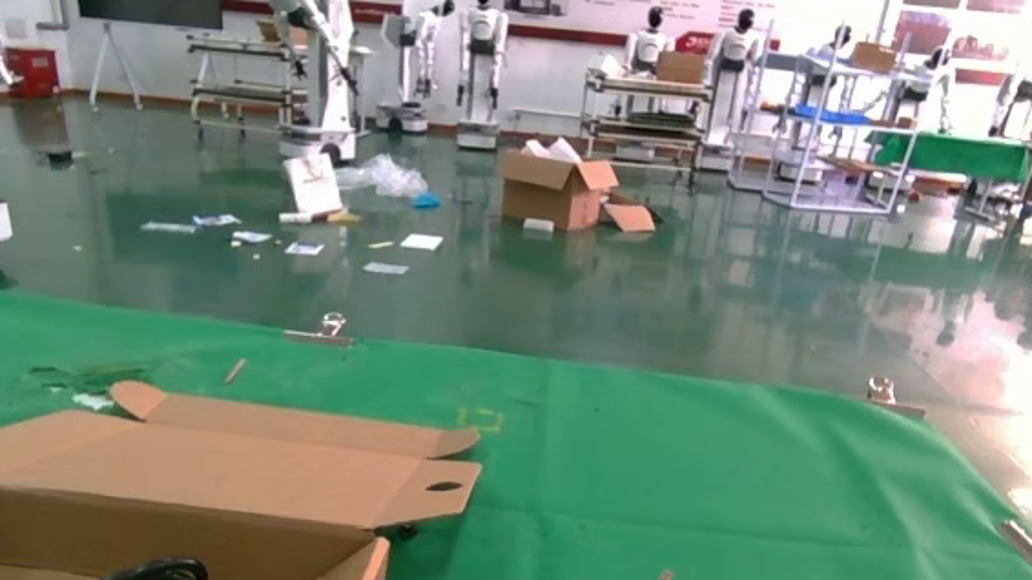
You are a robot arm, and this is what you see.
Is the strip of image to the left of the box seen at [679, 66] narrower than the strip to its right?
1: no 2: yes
1
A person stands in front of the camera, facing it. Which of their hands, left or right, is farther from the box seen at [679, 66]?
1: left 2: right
2
